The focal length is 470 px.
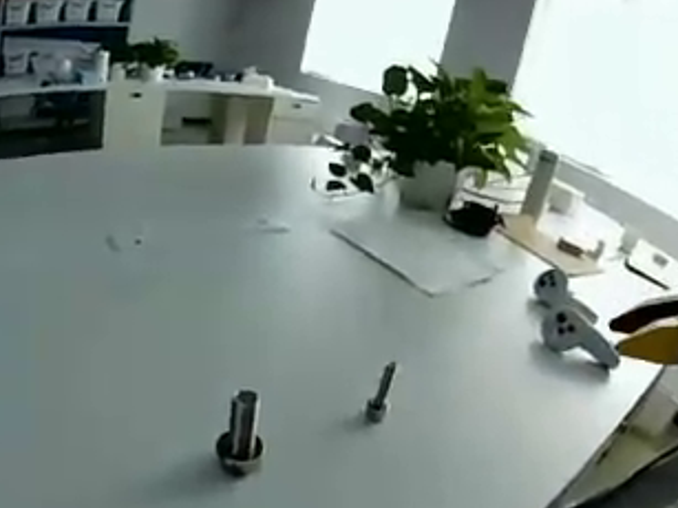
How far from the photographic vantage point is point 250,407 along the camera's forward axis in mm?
305

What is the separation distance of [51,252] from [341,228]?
0.50m

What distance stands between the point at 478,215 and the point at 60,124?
446.4 centimetres

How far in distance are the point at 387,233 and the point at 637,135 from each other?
2185mm

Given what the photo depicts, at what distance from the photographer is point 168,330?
46.9 cm

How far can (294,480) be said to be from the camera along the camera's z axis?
1.074 feet

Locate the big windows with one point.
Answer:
[623, 36]

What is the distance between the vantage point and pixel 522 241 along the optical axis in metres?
1.07

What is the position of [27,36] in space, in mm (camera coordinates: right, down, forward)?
(-3501, -2709, 4122)

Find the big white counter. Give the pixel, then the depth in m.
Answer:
(25,369), 0.360 m

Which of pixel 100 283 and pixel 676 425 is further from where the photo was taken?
pixel 676 425

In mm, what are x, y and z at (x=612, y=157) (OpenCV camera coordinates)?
(1576, -616, 2354)

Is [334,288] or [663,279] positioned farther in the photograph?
[663,279]

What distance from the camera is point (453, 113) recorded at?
1005 millimetres

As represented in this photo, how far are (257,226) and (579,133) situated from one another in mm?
2424

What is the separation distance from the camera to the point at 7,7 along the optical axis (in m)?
3.76

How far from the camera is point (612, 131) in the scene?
233.0 cm

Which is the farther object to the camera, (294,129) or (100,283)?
(294,129)

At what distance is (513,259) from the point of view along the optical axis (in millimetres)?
942
